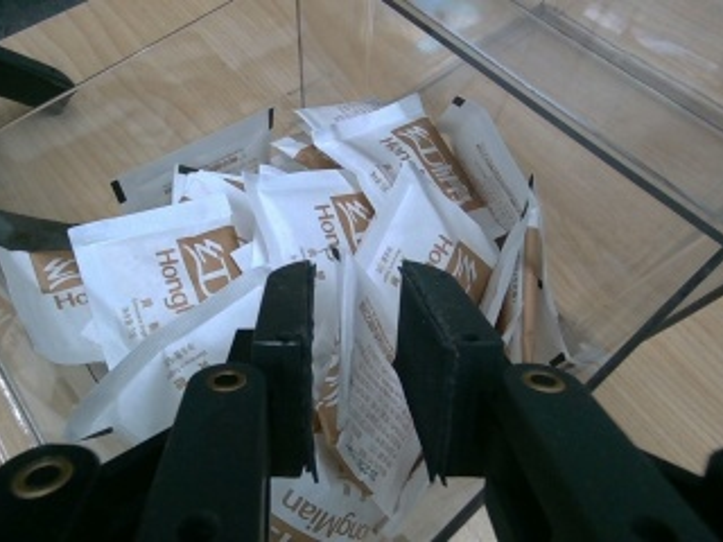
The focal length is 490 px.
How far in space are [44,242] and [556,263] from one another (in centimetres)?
20.7

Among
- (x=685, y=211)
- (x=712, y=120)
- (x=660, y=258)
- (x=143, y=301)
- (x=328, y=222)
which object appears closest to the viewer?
(x=685, y=211)

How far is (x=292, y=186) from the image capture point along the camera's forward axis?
0.529ft

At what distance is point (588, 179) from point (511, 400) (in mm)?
215

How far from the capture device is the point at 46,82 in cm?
23.3

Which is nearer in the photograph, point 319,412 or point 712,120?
point 319,412

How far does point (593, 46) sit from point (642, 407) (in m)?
0.21

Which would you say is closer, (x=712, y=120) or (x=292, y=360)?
(x=292, y=360)

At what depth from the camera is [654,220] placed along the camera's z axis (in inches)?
9.57

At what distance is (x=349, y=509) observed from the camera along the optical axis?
0.413ft

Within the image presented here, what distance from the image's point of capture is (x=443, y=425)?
0.257ft

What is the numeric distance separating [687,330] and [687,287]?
130mm

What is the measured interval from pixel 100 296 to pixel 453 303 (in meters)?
0.10

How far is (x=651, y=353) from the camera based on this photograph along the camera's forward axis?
0.21 metres

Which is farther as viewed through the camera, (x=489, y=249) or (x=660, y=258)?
(x=660, y=258)

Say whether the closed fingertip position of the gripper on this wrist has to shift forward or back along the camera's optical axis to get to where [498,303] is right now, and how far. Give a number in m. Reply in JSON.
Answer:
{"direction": "forward", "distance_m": 0.029}

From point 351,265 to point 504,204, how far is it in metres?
0.09

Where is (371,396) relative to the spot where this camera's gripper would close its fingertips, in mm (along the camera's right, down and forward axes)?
(4, 26, 17)

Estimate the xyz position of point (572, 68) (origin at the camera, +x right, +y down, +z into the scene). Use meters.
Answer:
(0.119, -0.115, 0.289)

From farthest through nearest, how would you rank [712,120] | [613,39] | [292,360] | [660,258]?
[613,39]
[712,120]
[660,258]
[292,360]

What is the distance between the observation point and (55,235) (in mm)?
158

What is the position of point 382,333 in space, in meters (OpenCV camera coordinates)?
(0.006, 0.017, 0.139)

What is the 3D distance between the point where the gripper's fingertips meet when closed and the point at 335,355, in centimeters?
1.6

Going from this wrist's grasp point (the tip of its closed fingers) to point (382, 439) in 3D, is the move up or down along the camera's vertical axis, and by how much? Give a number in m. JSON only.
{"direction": "down", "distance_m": 0.038}

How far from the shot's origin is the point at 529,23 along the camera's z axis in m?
0.30

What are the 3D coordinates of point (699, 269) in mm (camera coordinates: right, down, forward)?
(72, 0, 111)

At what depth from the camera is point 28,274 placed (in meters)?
0.14
